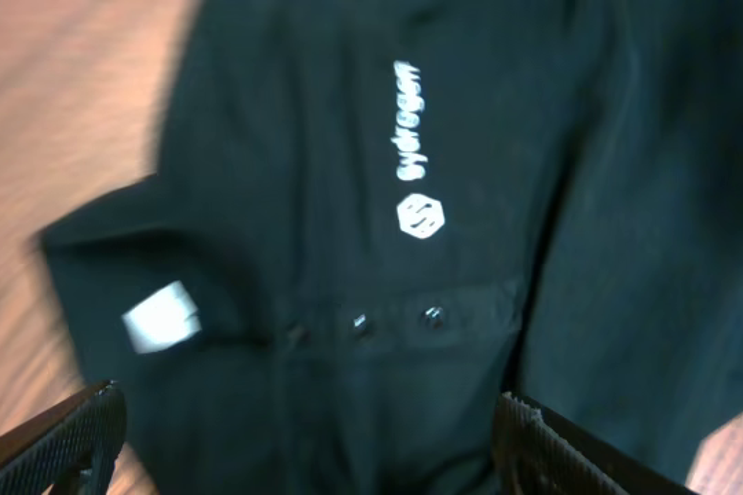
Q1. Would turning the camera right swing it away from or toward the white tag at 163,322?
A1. away from

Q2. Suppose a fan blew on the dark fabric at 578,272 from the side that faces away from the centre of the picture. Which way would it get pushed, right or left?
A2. left

